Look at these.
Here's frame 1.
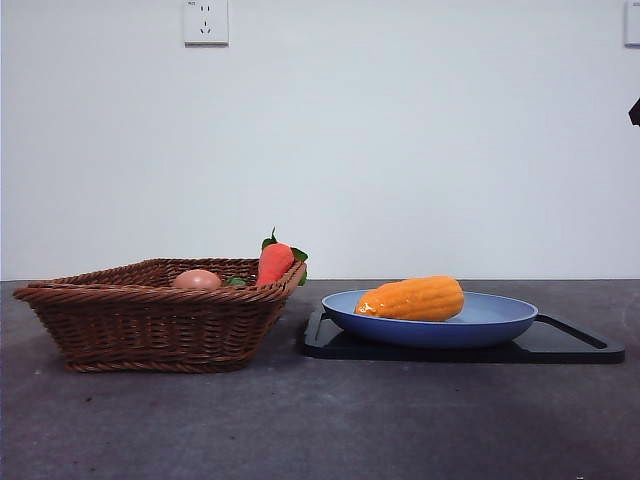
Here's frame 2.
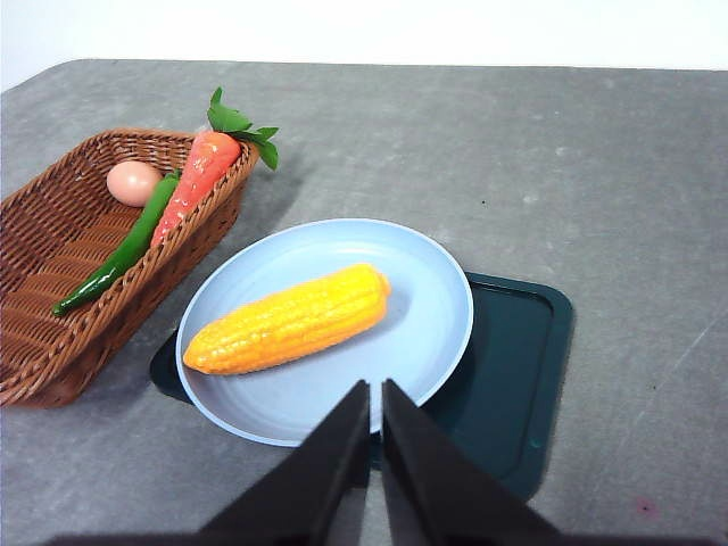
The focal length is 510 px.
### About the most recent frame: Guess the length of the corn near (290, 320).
close to 13.7 centimeters

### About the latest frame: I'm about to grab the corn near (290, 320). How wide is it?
Around 4.4 centimeters, I'd say.

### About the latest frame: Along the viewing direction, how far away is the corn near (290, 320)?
Approximately 31.8 centimeters.

